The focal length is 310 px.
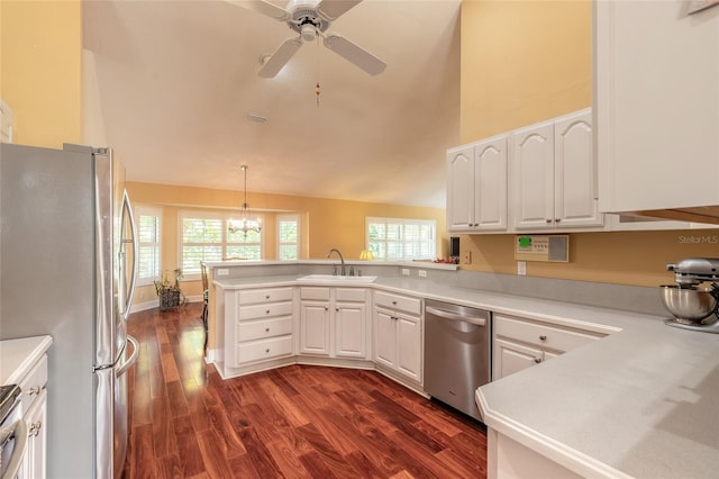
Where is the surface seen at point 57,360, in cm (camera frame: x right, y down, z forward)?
(-130, 52, 134)

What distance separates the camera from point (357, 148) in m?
5.48

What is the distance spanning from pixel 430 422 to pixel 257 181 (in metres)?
5.50

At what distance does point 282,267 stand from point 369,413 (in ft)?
6.73

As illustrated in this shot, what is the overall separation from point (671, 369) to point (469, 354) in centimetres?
125

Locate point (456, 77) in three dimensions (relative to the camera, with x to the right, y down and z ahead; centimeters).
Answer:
(123, -206, 395)

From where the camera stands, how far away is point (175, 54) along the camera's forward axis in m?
3.18

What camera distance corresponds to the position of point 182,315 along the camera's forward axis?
18.5 ft

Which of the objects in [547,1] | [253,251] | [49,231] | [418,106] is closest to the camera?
[49,231]

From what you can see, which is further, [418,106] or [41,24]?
[418,106]

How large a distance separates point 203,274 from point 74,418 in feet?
13.2

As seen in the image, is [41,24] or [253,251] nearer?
[41,24]

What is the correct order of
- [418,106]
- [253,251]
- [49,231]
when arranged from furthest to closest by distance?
[253,251], [418,106], [49,231]

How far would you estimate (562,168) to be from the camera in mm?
2090

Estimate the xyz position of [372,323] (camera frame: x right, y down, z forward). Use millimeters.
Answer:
(128, 830, 3088)

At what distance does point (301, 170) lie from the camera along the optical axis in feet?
19.8

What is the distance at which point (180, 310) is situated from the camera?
6.00 m

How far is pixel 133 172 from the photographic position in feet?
17.9

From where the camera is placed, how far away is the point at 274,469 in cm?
181

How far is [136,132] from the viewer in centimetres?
431

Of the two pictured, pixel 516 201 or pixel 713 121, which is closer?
pixel 713 121

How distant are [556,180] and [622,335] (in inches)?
42.9

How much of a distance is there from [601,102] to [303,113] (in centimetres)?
430
